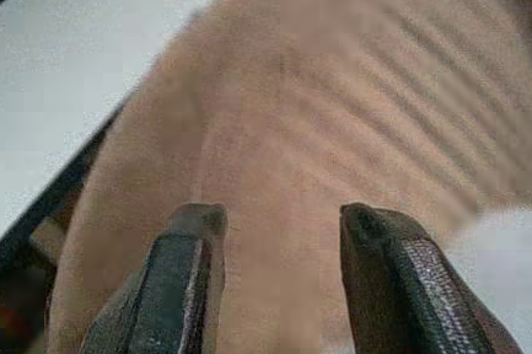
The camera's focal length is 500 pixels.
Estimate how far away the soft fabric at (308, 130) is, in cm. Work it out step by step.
True size ≈ 25.8 cm
Opposite edges: (173, 43), (457, 226)
Apparent size = √((457 - 173)² + (226 - 43)²) = 338 px
Distance from the camera = focal length · true size / apparent size = 500 · 25.8 / 338 = 38.2 cm
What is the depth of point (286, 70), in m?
0.373
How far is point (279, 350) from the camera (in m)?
0.264
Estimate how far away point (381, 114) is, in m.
0.388
